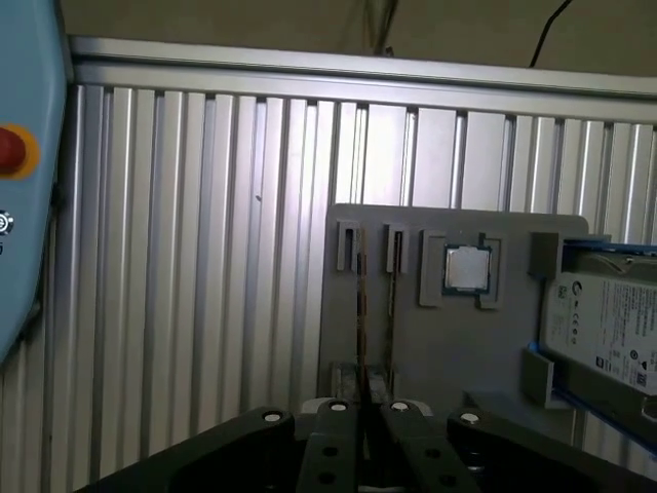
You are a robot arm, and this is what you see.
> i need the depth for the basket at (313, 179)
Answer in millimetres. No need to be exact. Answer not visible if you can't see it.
not visible
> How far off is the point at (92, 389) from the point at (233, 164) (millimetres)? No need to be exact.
213 mm.
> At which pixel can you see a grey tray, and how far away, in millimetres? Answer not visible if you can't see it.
(441, 350), 318 mm
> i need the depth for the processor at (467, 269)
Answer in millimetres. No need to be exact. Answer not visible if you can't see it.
303 mm.
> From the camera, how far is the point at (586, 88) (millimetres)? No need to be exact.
315 mm.
